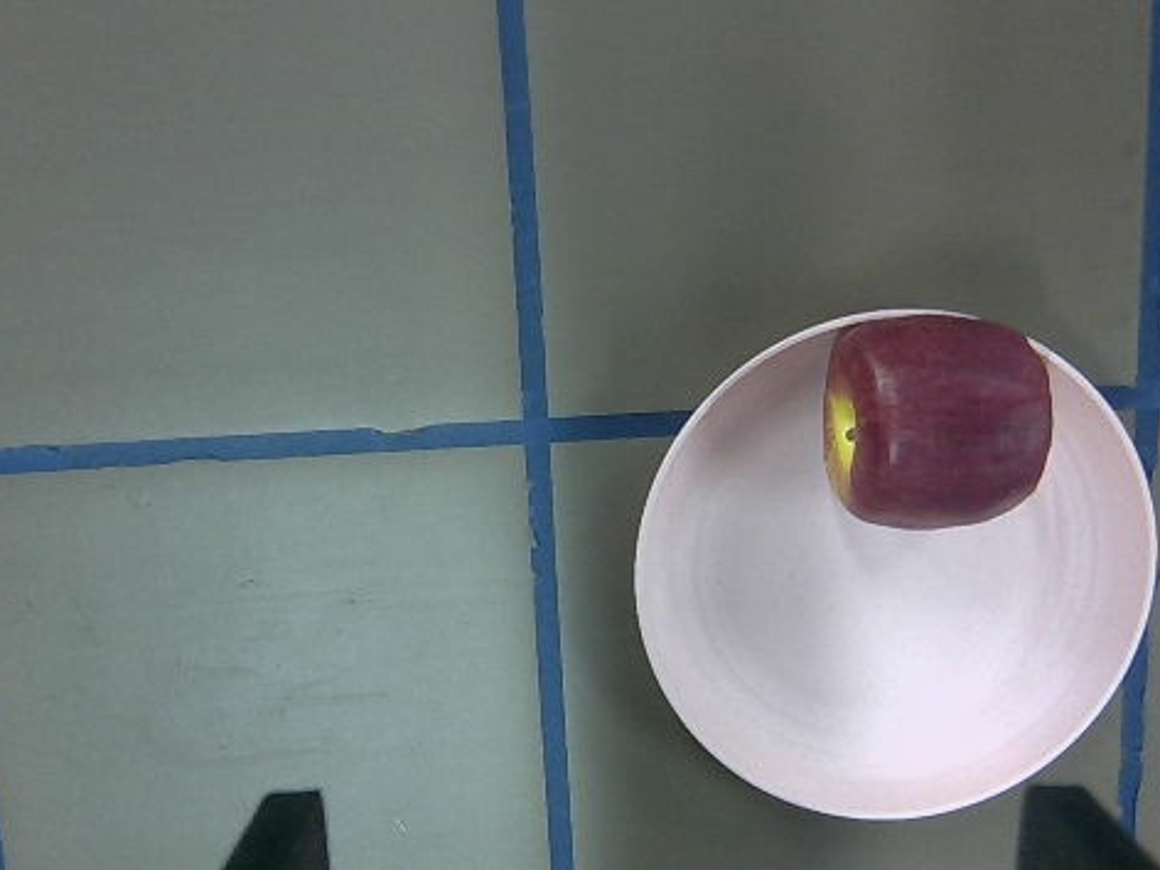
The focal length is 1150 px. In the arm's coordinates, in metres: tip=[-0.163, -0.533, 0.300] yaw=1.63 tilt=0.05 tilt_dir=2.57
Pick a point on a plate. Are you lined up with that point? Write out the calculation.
Plate: pixel (881, 674)
Where the gripper would land: (613, 511)
Gap right in the picture ~ 0.107 m
Gap up in the picture ~ -0.068 m
Picture right, in the arm's axes = (cos(yaw), sin(yaw)) = (cos(1.63), sin(1.63)) = (-0.059, 0.998)
Picture up, in the arm's axes = (-sin(yaw), cos(yaw)) = (-0.998, -0.059)
Move = gap right * picture right + gap up * picture up = 0.107 * (-0.059, 0.998) + (-0.068) * (-0.998, -0.059) = (0.062, 0.111) m
Target = tip + move = (-0.163, -0.533) + (0.062, 0.111) = (-0.101, -0.422) m
Distance to move = sqrt(0.062**2 + 0.111**2) = 0.127 m
Lined up (within 0.02 m)? 0.127 >= 0.02, so no
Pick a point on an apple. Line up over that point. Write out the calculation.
Apple: pixel (937, 399)
Where the gripper would land: (613, 511)
Gap right in the picture ~ 0.105 m
Gap up in the picture ~ 0.046 m
Picture right, in the arm's axes = (cos(yaw), sin(yaw)) = (cos(1.63), sin(1.63)) = (-0.059, 0.998)
Picture up, in the arm's axes = (-sin(yaw), cos(yaw)) = (-0.998, -0.059)
Move = gap right * picture right + gap up * picture up = 0.105 * (-0.059, 0.998) + 0.046 * (-0.998, -0.059) = (-0.052, 0.102) m
Target = tip + move = (-0.163, -0.533) + (-0.052, 0.102) = (-0.215, -0.431) m
Distance to move = sqrt((-0.052)**2 + 0.102**2) = 0.114 m
Lined up to begin with (within 0.02 m)? 0.114 >= 0.02, so no
